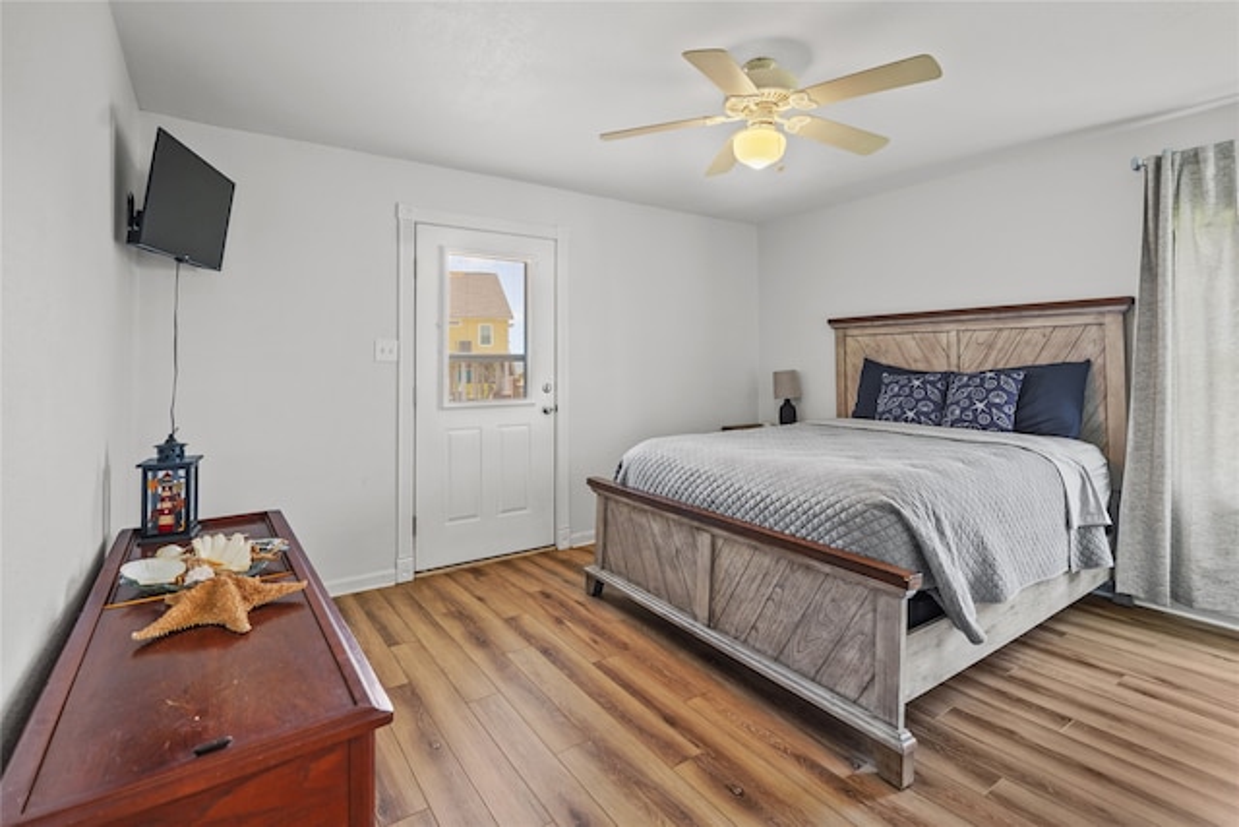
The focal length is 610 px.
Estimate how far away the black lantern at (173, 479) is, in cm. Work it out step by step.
Opposite edges: (171, 433), (171, 539)
Actual span: about 32.6 cm
Span in pixels = 539 - 433 = 106 px
Depth = focal length * actual span / span in pixels = 610 * 32.6 / 106 = 187.6 cm
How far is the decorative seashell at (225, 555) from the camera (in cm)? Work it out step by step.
Opposite edges: (192, 552), (252, 553)
Actual span: about 14.8 cm
Span in pixels = sqrt((252 - 192)^2 + (553 - 552)^2) = 60 px
Depth = focal length * actual span / span in pixels = 610 * 14.8 / 60 = 150.5 cm
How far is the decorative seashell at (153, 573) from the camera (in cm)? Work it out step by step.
Opposite edges: (119, 574), (185, 569)
Actual span: about 15.5 cm
Span in pixels = sqrt((185 - 119)^2 + (574 - 569)^2) = 66 px
Depth = focal length * actual span / span in pixels = 610 * 15.5 / 66 = 143.3 cm
